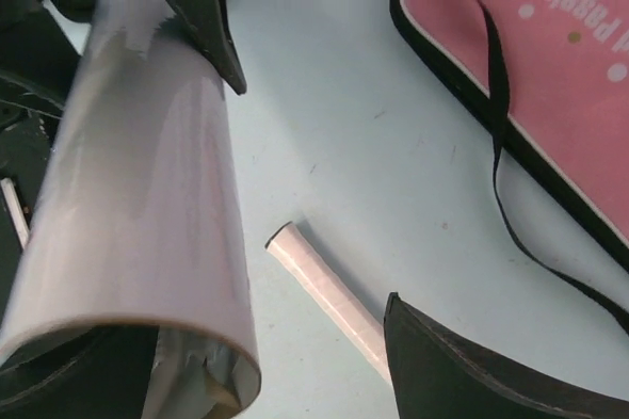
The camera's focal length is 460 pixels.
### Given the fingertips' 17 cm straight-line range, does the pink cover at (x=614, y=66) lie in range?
No

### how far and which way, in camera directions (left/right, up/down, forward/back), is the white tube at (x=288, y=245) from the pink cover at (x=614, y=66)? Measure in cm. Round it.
23 left, 13 down, 4 forward

